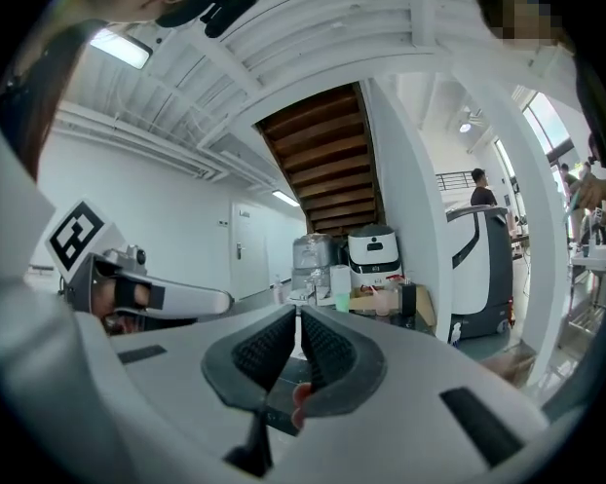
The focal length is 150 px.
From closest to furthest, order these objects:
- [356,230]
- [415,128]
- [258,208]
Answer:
[415,128] → [356,230] → [258,208]

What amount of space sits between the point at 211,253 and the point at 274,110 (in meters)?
2.283

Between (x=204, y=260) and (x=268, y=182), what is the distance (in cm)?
189.5

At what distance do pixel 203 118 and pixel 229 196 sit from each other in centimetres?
155.3

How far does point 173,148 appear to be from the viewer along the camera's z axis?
134.0 centimetres

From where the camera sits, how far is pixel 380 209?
2344 millimetres

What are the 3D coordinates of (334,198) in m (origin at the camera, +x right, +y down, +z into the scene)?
(0.524, -0.721, 2.327)

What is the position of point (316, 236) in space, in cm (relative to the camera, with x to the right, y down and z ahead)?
(16.6, -7.3, 183.7)

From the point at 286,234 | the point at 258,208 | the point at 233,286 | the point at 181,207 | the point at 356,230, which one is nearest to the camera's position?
the point at 356,230

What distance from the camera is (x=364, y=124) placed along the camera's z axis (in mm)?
1317

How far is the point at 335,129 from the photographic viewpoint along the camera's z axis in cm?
142.6

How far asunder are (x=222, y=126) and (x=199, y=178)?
1.260 m

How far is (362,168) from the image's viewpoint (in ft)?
6.030

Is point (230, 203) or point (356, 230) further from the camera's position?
point (230, 203)

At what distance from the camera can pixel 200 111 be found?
114.4 centimetres

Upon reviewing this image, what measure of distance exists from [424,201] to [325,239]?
3.920 ft

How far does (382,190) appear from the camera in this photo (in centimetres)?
220.2

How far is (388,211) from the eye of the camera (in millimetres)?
2060

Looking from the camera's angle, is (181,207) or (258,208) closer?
(181,207)

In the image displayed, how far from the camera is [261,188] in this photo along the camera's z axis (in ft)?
9.822

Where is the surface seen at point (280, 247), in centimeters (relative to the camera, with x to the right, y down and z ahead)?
(-63.0, 16.3, 400.5)

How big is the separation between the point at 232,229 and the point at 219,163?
1238 mm

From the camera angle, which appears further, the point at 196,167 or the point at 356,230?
the point at 196,167
